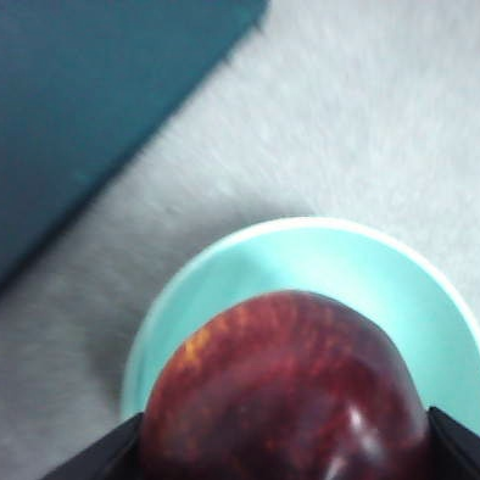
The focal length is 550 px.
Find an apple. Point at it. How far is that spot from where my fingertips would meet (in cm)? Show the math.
Where the fingertips would meet: at (293, 426), depth: about 12.3 cm
Apple: at (286, 456), depth: about 9.1 cm
Forward = object depth - fingertip depth = 9.1 - 12.3 = -3.2 cm
Right of the fingertips: about -0.1 cm
Down from the fingertips: about -0.3 cm
Distance = sqrt(forward^2 + right^2 + down^2) = sqrt((-3.2)^2 + (-0.1)^2 + (-0.3)^2) = 3.2 cm
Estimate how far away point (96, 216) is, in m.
0.240
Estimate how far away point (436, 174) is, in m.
0.264
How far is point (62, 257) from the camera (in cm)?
23.4
